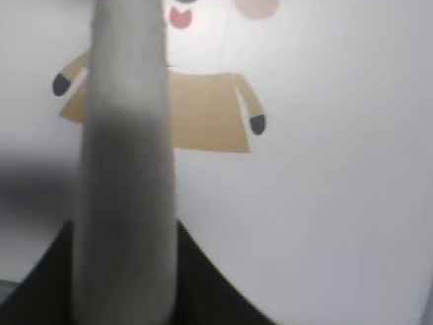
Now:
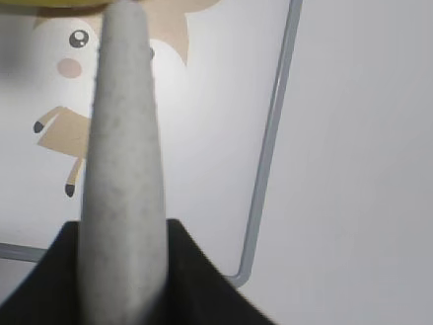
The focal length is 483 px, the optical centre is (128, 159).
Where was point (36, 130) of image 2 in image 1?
[58, 91]
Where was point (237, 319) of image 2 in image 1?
on the gripper
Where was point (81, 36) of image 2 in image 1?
out of view
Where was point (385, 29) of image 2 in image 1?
out of view
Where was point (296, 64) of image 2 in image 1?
out of view
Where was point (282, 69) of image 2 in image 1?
out of view
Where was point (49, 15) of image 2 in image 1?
out of view
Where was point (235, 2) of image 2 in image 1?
out of view
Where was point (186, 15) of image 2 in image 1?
out of view
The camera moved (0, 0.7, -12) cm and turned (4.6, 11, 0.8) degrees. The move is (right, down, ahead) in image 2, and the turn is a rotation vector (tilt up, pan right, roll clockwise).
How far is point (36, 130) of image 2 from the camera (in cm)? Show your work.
In image 1: (58, 91)
Lens distortion: small
Corrected for the turn = (58, 91) rotated by (-4.6, -11, -0.8) degrees = (-40, 130)
Shift in x = -40 - 36 = -76 px
Pixels from centre = -40 - 128 = -168 px
Depth = (focal length · move right - pixels from centre · move ahead) / shift = (483 · 0 - (-168) · (-12)) / (-76) = (0 - 2016) / (-76) = -2016 / (-76) = 26.5 cm
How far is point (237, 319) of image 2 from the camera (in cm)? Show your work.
In image 1: it moves with the camera, so can't triangulate
Depth by eye ≈ 7.6 cm
